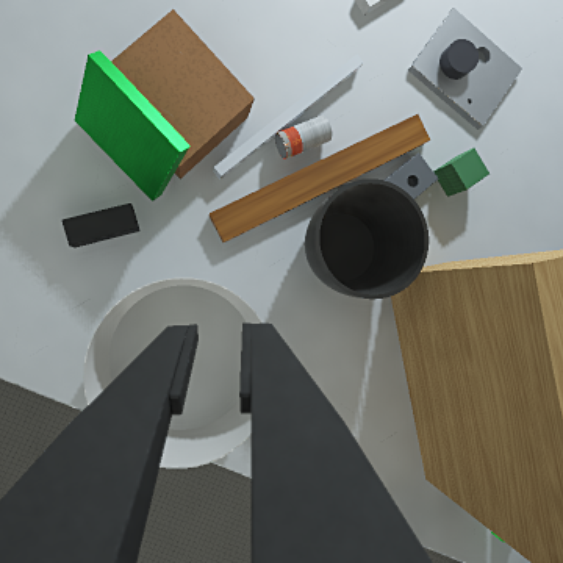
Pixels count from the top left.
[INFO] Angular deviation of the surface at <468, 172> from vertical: 89 degrees
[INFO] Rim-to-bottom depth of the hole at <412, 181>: 0.8cm
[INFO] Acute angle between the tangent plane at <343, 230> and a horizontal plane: 0 degrees
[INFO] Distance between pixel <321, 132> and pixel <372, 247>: 12.6cm
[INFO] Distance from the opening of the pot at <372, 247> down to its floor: 7.0cm
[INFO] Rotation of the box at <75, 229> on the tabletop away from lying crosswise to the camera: 16 degrees
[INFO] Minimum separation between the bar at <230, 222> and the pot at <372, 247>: 1.5cm
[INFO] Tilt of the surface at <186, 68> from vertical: 90 degrees
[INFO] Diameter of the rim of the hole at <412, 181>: 1.3cm
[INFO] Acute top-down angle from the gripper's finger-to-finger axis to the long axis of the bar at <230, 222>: 25 degrees
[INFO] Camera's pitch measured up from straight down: 13 degrees
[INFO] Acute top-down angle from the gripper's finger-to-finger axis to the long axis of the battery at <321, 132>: 22 degrees
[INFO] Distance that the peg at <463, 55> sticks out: 1.4cm
